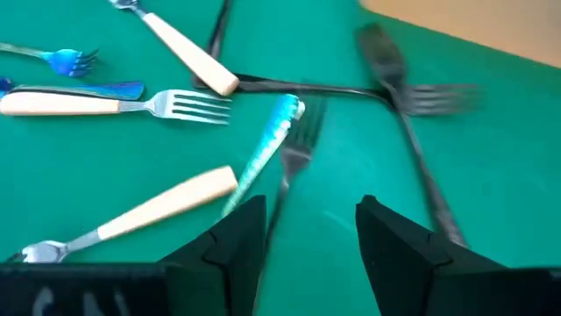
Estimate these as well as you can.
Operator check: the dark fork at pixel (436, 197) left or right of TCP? right
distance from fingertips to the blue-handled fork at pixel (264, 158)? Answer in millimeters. 129 millimeters
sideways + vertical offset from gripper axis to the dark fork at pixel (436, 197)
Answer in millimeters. right 106 millimeters; down 47 millimeters
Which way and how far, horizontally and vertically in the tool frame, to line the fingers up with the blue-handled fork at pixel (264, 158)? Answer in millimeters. left 26 millimeters; down 26 millimeters
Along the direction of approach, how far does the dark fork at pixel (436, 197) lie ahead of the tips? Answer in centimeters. 9.6 centimeters
